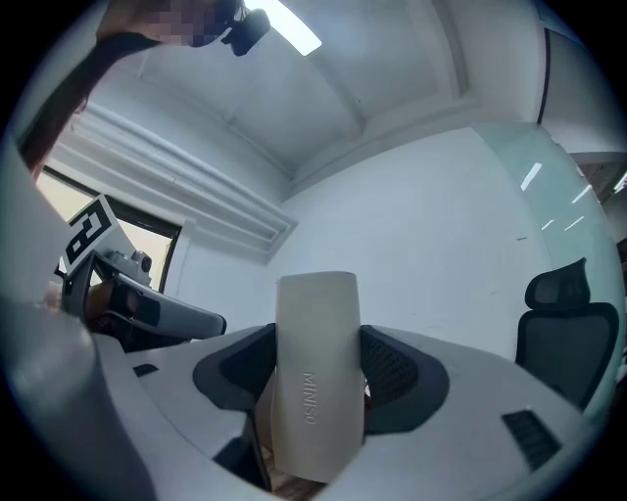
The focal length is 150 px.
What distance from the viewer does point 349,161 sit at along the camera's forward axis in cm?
189.1

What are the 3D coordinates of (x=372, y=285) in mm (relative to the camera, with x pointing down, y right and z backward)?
(239, 426, -1037)

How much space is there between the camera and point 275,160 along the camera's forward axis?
2.340 meters

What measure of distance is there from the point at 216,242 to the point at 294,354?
182.2cm

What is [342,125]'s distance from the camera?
1758 millimetres

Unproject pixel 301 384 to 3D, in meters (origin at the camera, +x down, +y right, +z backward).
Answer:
(0.084, -0.009, -0.077)

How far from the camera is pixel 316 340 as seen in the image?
8.8 centimetres

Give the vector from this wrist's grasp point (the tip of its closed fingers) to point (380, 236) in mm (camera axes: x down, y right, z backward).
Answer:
(-184, 529, -1010)

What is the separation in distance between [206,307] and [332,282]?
5.607 feet

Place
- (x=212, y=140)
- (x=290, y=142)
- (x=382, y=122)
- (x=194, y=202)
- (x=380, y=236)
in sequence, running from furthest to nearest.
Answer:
(x=290, y=142)
(x=382, y=122)
(x=212, y=140)
(x=194, y=202)
(x=380, y=236)

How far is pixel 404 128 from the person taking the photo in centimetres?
147.9

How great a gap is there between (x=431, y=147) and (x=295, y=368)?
5.920ft

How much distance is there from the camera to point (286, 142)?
2128mm

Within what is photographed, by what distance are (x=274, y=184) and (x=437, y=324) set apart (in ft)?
8.686

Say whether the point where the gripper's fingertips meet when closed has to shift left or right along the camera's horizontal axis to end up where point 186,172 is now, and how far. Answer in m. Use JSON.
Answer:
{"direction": "left", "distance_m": 1.120}

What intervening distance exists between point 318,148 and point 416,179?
1871 millimetres

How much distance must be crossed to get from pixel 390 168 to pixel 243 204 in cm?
152.8

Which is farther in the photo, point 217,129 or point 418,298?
point 217,129

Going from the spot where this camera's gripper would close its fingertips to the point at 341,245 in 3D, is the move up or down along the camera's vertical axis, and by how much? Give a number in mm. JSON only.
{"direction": "up", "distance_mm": 122}

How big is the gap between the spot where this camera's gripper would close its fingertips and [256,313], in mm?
1909

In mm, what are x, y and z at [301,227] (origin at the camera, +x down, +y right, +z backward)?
(-303, -161, -1760)

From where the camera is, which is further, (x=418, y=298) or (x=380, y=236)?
(x=380, y=236)

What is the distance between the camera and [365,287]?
1.064m

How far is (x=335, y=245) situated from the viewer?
1364 millimetres

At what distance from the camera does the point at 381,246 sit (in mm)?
1087

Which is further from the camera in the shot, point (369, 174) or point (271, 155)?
point (271, 155)

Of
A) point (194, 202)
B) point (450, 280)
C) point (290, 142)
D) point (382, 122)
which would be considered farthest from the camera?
point (290, 142)
